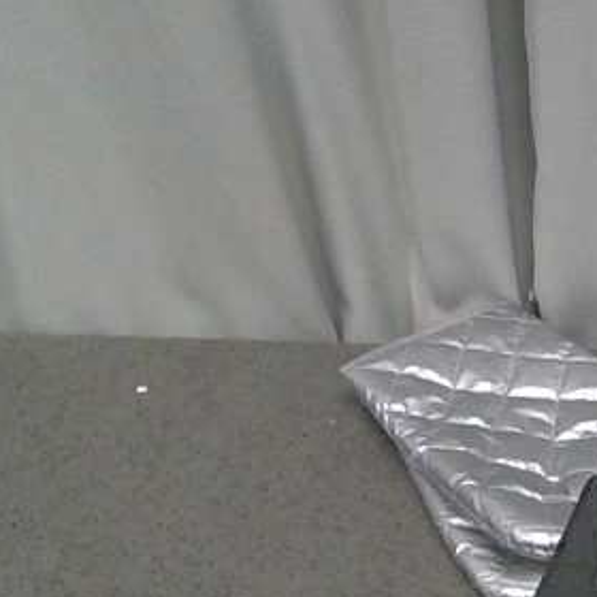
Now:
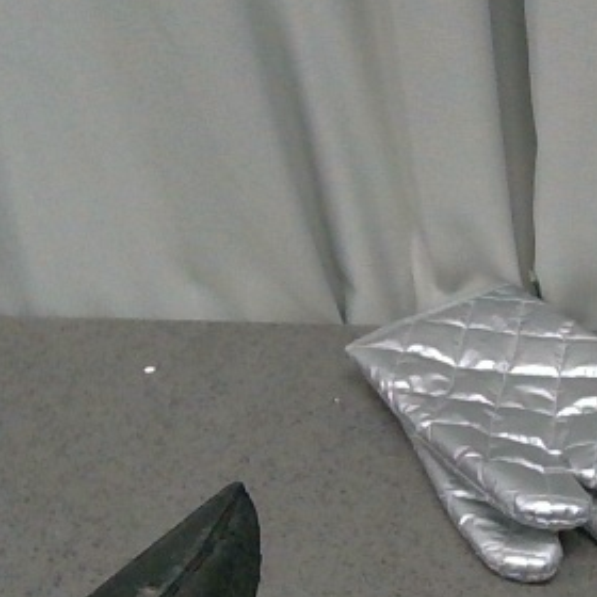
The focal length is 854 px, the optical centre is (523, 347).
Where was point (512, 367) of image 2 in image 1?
[511, 390]
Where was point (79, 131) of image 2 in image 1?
[71, 146]
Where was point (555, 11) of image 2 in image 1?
[555, 28]
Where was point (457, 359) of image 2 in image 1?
[454, 381]
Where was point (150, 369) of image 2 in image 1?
[142, 389]
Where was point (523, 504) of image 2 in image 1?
[521, 535]
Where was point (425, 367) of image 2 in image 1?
[422, 389]
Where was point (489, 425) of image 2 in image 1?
[486, 450]
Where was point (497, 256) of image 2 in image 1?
[496, 275]
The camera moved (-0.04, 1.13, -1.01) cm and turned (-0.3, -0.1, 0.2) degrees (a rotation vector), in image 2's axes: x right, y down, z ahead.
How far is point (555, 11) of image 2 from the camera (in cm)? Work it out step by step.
Match in image 1: (555, 28)
Lens distortion: small
Without the rotation = (555, 28) rotated by (0.3, 0.1, -0.2) degrees = (555, 23)
Shift in y = 23 - 11 = 12 px
Pixels from centre = 23 - 347 = -324 px
Depth = (focal length * move down - pixels from centre * move ahead) / shift = (854 * 1.13 - (-324) * (-1.01)) / 12 = (965.02 - 327.24) / 12 = 637.78 / 12 = 53.1 cm
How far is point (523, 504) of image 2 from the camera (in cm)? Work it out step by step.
Match in image 1: (521, 535)
Lens distortion: small
Without the rotation = (521, 535) rotated by (0.3, 0.1, -0.2) degrees = (523, 530)
Shift in y = 530 - 504 = 26 px
Pixels from centre = 530 - 347 = 183 px
Depth = (focal length * move down - pixels from centre * move ahead) / shift = (854 * 1.13 - 183 * (-1.01)) / 26 = (965.02 - (-184.83)) / 26 = 1149.85 / 26 = 44.2 cm
